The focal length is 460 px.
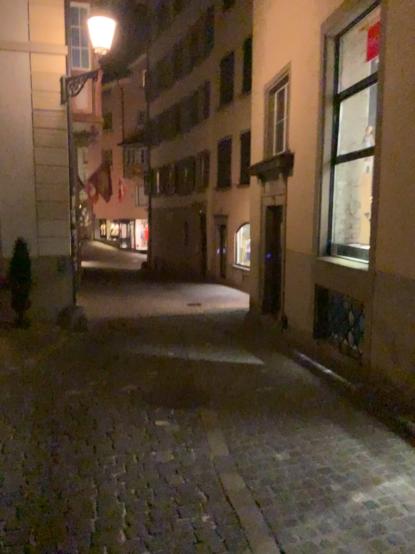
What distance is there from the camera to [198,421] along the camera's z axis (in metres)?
4.12

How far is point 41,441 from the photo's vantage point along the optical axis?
360 cm

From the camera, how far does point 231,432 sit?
152 inches

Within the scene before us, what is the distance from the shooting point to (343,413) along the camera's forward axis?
4258 millimetres

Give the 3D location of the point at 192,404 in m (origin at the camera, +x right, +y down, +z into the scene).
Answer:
(-0.14, 1.33, 4.58)

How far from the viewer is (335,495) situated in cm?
289

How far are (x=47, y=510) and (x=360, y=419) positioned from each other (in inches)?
106

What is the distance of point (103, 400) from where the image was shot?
462cm

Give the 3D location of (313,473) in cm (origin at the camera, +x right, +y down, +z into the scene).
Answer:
(73, 139, 316)

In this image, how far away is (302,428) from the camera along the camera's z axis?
12.8 ft

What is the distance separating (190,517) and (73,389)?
2.61 meters

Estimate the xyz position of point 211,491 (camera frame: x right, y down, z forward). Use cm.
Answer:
(3, 142, 298)

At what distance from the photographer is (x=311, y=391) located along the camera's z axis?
4859 millimetres

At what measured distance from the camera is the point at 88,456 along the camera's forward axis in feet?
11.1
